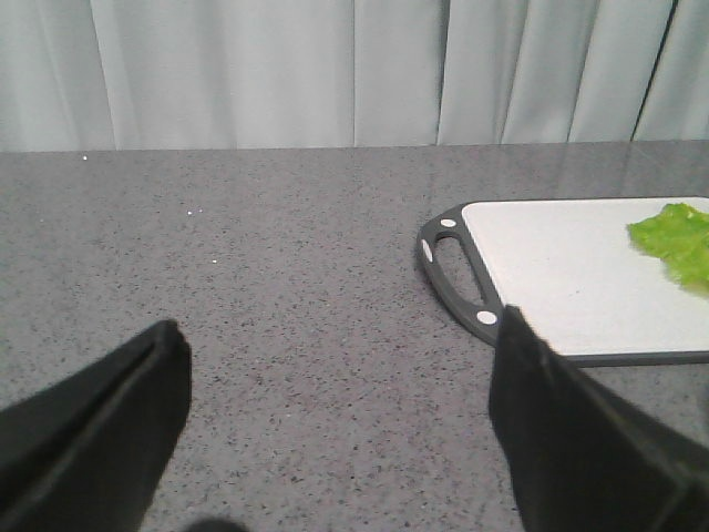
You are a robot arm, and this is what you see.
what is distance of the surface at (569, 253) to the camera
approx. 19.9 inches

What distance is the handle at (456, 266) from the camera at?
approx. 19.5 inches

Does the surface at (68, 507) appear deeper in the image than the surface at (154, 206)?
no

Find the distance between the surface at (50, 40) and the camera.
approx. 25.5 inches

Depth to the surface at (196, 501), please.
approx. 11.7 inches

